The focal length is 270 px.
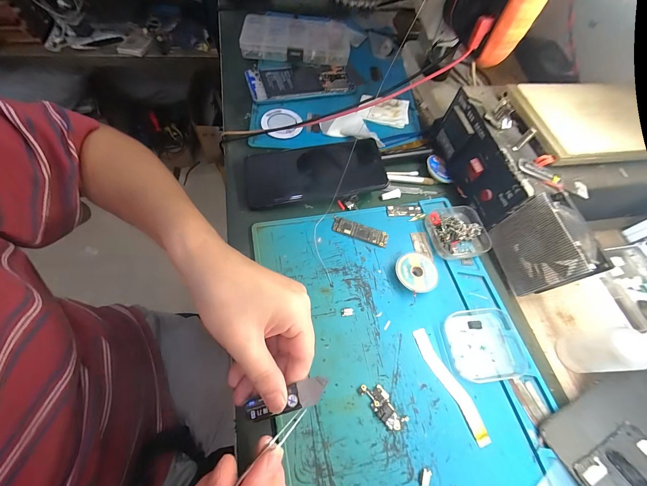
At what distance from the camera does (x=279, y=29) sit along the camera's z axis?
0.430 m

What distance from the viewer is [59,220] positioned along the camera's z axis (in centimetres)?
26.0

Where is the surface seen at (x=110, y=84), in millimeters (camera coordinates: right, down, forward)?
(-928, -690, 1189)

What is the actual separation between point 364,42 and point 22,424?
0.655 m

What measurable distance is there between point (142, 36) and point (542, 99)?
100.3 centimetres

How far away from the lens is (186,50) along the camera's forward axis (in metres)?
0.829

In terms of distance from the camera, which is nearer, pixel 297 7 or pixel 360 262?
pixel 360 262

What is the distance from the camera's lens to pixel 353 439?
0.225 m

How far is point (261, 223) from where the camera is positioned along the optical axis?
0.308m

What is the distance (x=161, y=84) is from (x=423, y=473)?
164.0 centimetres

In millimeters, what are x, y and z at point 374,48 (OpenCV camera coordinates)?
(89, -342, 481)

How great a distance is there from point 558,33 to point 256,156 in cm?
54.9

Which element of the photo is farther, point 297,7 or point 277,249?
point 297,7

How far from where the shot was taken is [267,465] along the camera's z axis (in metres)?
0.164

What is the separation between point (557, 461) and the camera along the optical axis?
0.228 meters

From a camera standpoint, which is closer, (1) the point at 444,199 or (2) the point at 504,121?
(2) the point at 504,121

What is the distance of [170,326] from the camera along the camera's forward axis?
437 millimetres

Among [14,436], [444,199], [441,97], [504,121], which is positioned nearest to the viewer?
[14,436]

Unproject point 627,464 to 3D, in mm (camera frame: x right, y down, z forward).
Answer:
(243, 177, 218)

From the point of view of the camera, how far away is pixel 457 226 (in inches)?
12.10

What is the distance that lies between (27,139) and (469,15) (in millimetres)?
402

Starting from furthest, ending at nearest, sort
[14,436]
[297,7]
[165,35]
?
1. [165,35]
2. [297,7]
3. [14,436]

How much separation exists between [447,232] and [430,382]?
0.157 meters
